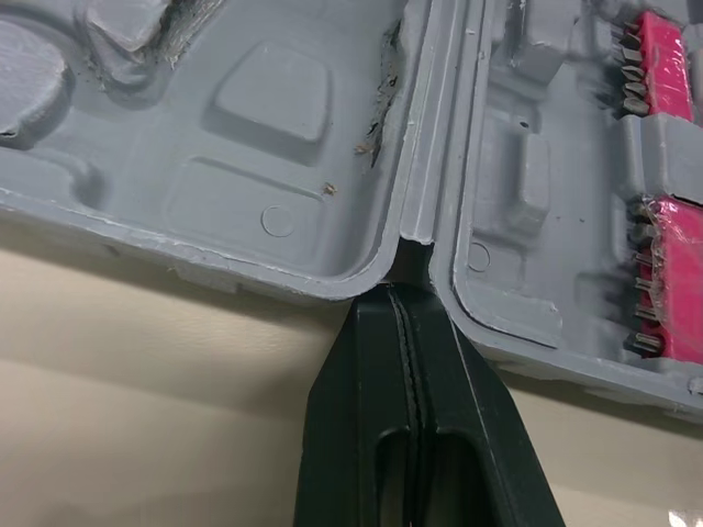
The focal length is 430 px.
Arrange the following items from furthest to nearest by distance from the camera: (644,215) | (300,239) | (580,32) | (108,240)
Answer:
1. (580,32)
2. (644,215)
3. (300,239)
4. (108,240)

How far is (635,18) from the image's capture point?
15.1 centimetres

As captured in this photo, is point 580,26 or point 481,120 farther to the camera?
point 580,26

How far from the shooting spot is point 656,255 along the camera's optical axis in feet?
0.366

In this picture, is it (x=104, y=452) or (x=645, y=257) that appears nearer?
(x=104, y=452)

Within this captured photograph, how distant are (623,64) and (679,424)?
11.6 cm

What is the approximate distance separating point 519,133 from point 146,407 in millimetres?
116

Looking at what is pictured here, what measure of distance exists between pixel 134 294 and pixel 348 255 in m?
0.044

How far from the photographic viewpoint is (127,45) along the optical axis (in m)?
0.090

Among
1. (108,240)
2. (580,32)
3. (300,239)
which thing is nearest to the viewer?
(108,240)

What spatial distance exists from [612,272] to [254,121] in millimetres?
102

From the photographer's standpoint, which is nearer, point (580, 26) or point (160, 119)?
point (160, 119)

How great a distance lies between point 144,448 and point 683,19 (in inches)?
8.25

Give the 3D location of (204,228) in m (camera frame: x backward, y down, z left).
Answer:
(-0.093, -0.007, 0.032)

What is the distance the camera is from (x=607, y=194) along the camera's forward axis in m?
0.126

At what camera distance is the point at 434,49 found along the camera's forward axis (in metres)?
0.104

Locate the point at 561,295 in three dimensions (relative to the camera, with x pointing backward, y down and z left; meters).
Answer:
(-0.112, 0.009, -0.054)

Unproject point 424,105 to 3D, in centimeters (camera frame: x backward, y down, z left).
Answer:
(-9.7, -3.5, -1.6)

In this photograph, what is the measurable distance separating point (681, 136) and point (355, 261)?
110 mm

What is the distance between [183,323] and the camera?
8.7cm

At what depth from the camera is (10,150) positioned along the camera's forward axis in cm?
7.6

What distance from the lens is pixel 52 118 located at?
0.087 meters

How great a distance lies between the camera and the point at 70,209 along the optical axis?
74 mm
